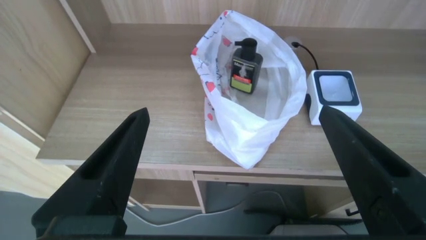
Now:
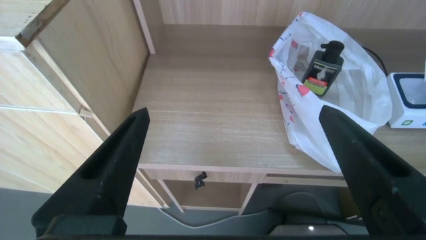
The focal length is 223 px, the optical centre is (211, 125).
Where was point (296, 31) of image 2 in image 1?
[227, 29]
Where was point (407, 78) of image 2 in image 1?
[327, 75]
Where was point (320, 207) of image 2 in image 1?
[285, 205]
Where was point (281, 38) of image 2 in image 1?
[204, 36]
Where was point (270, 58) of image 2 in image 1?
[192, 56]
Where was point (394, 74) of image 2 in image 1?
[315, 71]
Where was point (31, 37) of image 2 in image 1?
out of view
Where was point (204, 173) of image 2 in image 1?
hidden
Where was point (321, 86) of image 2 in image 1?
[246, 83]
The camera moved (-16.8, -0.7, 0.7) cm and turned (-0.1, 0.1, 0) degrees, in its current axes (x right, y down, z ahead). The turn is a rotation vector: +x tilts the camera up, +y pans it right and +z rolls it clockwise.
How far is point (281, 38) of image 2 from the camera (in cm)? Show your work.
Same point in image 1: (204, 36)
Lens distortion: small
With the camera's turn undone = (204, 36) rotated by (0.1, -0.1, 0) degrees = (204, 36)
Parallax in x = 204 - 281 = -77 px
Pixels from centre = 204 - 211 = -7 px
Depth = (focal length × move right - pixels from centre × move ahead) / parallax = (223 × (-16.8) - (-7) × 0.7) / (-77) = (-3746.4 - (-4.9)) / (-77) = -3741.5 / (-77) = 48.6 cm
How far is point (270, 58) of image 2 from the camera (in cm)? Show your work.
Same point in image 1: (192, 56)
Lens distortion: small
With the camera's turn undone = (192, 56) rotated by (0.1, -0.1, 0) degrees = (192, 56)
Parallax in x = 192 - 270 = -78 px
Pixels from centre = 192 - 211 = -19 px
Depth = (focal length × move right - pixels from centre × move ahead) / parallax = (223 × (-16.8) - (-19) × 0.7) / (-78) = (-3746.4 - (-13.3)) / (-78) = -3733.1 / (-78) = 47.9 cm
